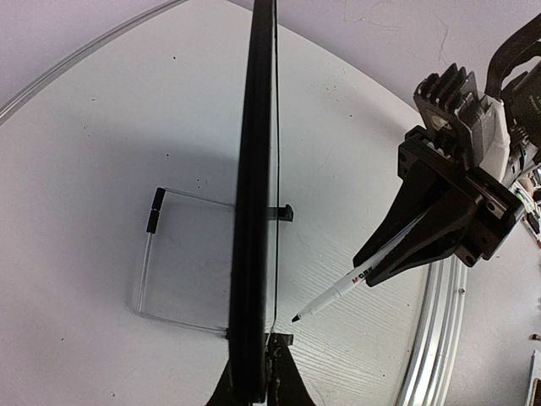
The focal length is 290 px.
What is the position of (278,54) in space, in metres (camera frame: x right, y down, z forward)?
(0.032, -0.298, 0.549)

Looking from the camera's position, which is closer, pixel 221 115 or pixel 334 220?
pixel 334 220

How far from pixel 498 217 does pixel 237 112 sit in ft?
1.27

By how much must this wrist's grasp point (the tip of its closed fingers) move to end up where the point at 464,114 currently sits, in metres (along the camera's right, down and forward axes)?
(0.081, -0.086, 0.000)

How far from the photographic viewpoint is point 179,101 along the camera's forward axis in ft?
1.37

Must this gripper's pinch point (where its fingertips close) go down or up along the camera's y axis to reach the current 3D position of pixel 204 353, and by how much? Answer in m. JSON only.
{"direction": "down", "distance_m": 0.115}

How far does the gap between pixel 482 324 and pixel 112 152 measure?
2.218 ft

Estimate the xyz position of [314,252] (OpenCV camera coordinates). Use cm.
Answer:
(6.6, 7.1, 36.8)

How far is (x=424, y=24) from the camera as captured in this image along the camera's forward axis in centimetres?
48.4

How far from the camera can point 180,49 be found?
47.9 centimetres

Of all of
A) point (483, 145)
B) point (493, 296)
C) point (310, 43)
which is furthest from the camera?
point (310, 43)

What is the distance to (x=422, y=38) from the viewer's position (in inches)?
20.06

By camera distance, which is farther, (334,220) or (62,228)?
(334,220)

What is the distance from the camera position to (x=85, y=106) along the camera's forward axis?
1.199 feet

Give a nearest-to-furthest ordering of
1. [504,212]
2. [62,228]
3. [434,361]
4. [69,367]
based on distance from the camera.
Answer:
1. [504,212]
2. [69,367]
3. [62,228]
4. [434,361]

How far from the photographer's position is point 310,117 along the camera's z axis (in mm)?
483

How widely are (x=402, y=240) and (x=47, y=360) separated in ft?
1.16

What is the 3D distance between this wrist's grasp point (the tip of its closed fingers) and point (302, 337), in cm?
25.0

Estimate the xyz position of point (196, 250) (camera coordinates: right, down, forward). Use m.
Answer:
(-0.078, 0.061, 0.324)

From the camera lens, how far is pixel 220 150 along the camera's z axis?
1.307 feet

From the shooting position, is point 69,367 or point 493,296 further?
point 493,296

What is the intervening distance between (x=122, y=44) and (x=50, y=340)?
0.50 m

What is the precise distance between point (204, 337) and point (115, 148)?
10.48 inches

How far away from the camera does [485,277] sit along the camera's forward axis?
44.1cm

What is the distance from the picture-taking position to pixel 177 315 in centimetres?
28.5

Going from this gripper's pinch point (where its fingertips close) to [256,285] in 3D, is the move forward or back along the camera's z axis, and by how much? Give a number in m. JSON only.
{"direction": "back", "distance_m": 0.040}

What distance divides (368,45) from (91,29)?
0.61 m
